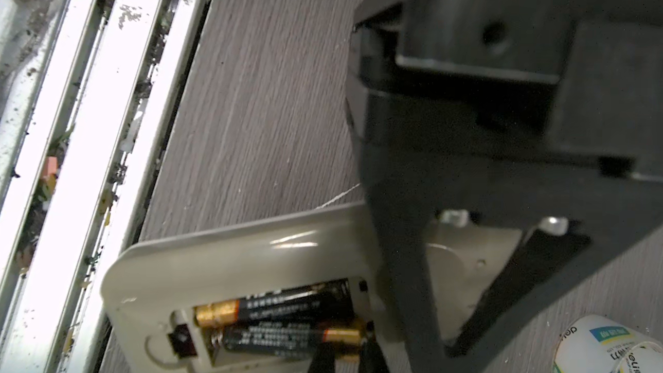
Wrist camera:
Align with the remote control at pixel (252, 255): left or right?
Left, I think.

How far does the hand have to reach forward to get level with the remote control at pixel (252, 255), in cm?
About 1.4 cm, forward only.

